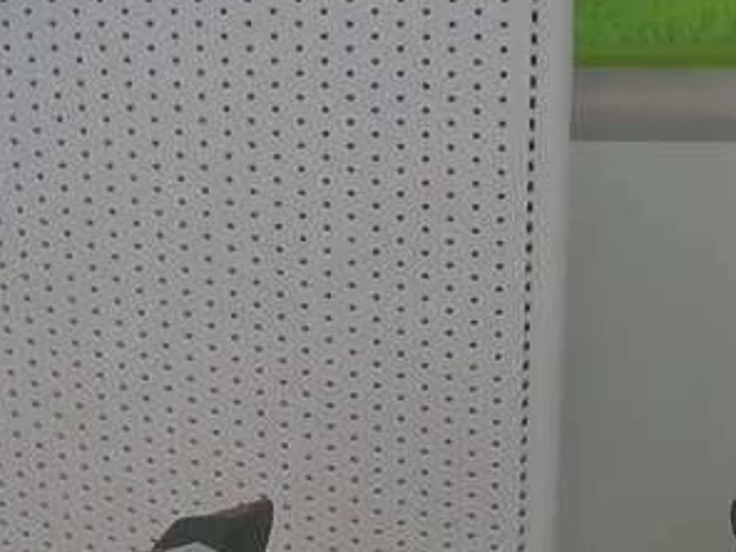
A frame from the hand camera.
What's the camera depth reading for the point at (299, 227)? 0.685 meters
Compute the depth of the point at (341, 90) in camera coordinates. 0.662 meters
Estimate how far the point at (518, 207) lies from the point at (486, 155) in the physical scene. 0.041 meters
